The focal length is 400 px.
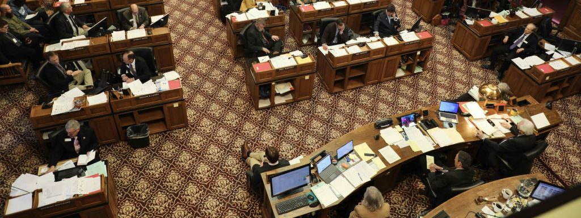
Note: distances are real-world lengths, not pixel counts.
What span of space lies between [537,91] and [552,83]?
0.63 m

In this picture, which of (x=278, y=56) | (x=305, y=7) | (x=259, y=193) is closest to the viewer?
(x=259, y=193)

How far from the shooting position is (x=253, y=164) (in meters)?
6.22

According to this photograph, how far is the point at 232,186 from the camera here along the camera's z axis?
21.5ft

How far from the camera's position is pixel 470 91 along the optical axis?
24.5 ft

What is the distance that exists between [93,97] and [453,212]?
19.0ft

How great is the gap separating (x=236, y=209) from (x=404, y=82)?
4941 millimetres

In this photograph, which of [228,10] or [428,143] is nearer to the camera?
[428,143]

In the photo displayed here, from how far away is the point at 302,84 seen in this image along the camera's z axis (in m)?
8.05

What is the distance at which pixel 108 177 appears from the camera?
577 centimetres

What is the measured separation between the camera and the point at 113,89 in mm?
7043

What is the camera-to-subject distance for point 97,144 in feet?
20.7

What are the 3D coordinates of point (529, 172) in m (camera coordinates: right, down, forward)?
(3.84, 1.03, 6.44)

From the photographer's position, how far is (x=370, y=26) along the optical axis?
34.3ft

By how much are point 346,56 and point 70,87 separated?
527cm

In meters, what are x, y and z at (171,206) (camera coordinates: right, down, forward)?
(-1.84, 1.52, 6.20)

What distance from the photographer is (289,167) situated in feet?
18.6

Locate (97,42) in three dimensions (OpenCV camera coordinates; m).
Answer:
(-3.84, -1.33, 7.96)

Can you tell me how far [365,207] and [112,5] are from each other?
791 centimetres

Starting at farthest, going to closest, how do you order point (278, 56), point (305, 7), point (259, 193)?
point (305, 7)
point (278, 56)
point (259, 193)

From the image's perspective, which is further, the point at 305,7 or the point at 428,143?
the point at 305,7

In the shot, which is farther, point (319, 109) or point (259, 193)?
point (319, 109)

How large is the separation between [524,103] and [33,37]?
32.4 feet
